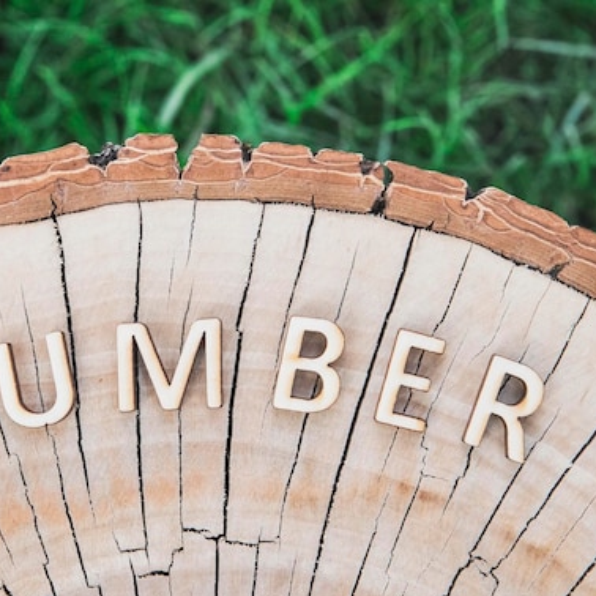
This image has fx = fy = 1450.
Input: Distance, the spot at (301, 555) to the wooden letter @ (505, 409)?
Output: approx. 8 cm
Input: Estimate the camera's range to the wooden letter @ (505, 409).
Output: approx. 46 cm
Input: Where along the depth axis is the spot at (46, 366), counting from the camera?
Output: approx. 47 cm
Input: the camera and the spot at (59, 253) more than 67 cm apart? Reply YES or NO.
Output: NO
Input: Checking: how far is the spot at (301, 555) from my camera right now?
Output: approx. 48 cm
